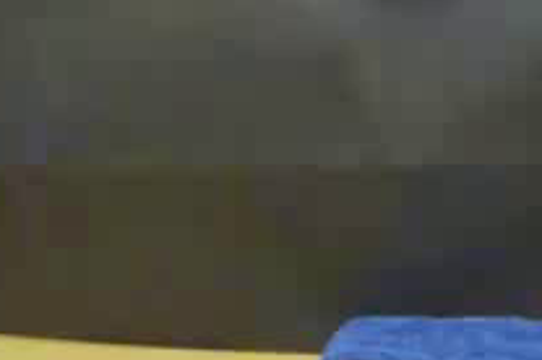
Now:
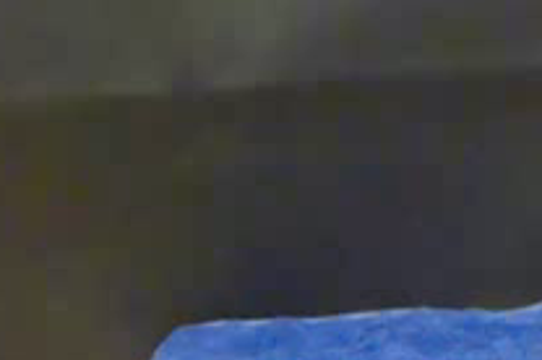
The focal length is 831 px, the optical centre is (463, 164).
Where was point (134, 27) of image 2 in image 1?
[335, 123]
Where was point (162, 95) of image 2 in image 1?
[352, 167]
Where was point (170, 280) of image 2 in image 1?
[348, 288]
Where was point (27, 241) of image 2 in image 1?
[253, 257]
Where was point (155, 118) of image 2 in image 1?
[346, 182]
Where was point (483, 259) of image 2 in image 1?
out of view
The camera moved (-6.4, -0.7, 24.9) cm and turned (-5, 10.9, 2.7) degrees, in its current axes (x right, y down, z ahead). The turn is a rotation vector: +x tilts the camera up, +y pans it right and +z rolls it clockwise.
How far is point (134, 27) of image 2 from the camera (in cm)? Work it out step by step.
In image 1: (335, 123)
Lens distortion: too large to triangulate
Depth ≈ 45.0 cm
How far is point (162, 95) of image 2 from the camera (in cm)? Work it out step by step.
In image 1: (352, 167)
Lens distortion: too large to triangulate
Depth ≈ 45.9 cm
